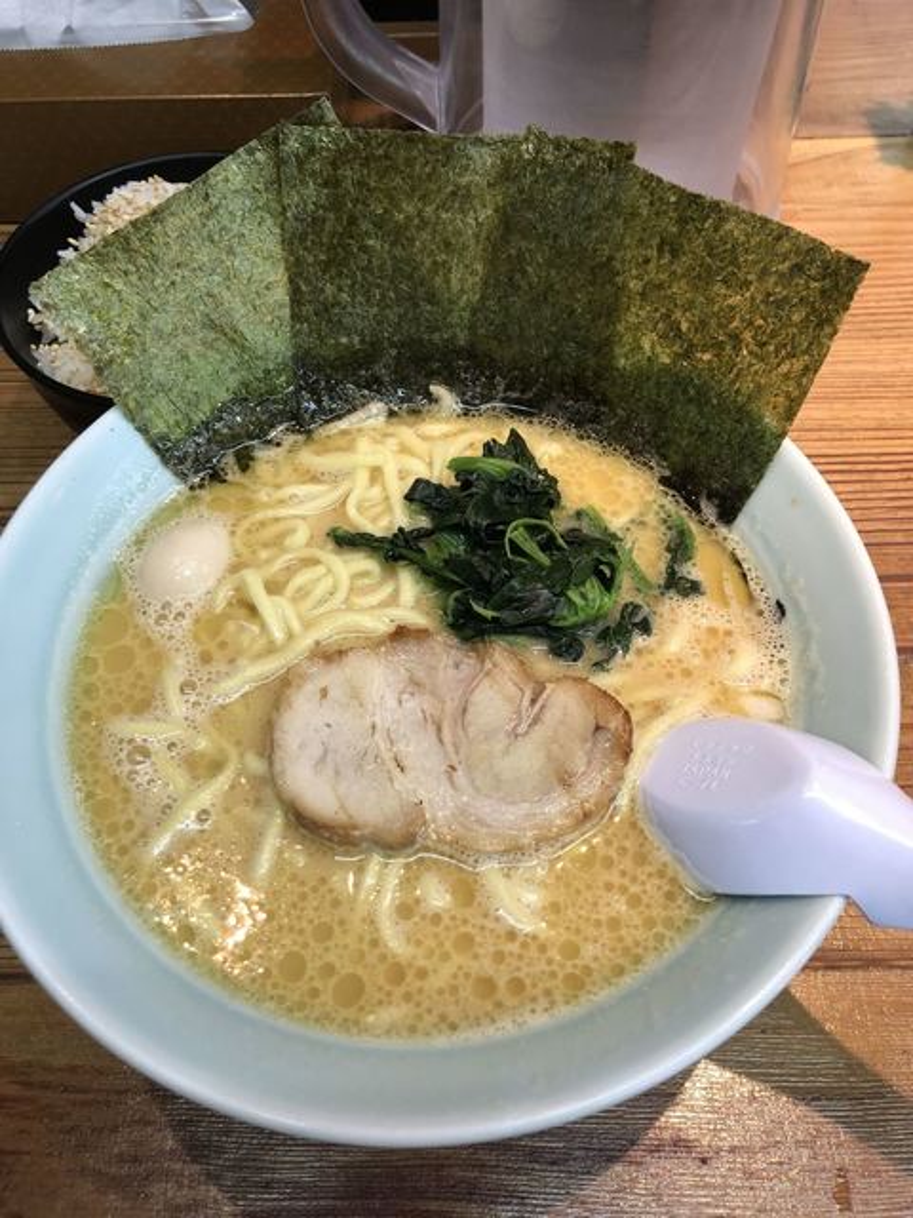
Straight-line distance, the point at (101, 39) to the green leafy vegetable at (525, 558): 0.24 m.
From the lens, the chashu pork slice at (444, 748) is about 0.33 m away.
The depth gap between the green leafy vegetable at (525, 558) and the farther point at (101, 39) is 0.11 m.
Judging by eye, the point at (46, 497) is 0.35 m from the camera.
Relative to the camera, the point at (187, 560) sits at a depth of 0.37 m.
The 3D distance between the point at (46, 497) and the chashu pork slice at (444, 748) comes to 0.11 m.
